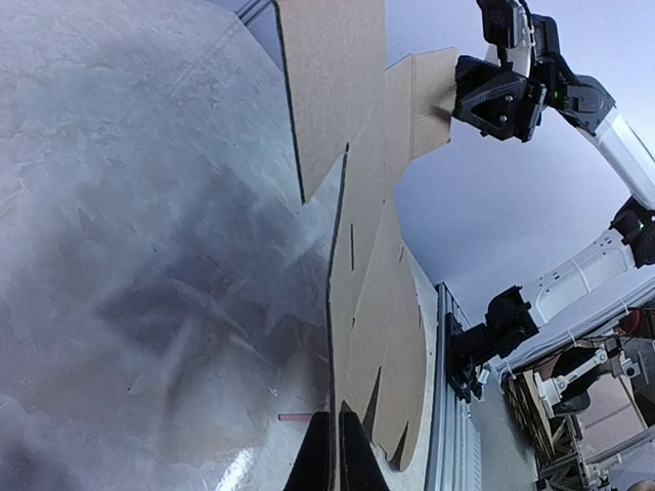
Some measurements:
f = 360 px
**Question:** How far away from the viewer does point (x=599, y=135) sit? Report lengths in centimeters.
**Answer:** It's about 35.2 centimeters away.

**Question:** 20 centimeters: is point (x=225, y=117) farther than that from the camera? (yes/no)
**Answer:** yes

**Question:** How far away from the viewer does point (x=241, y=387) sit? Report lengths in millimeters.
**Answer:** Point (x=241, y=387) sits about 205 millimeters away.

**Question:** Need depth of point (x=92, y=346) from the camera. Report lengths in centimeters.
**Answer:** The camera is 14.2 centimeters from point (x=92, y=346).

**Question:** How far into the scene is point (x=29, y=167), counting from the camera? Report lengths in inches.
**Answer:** 5.9 inches.

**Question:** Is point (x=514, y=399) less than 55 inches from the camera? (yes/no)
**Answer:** yes

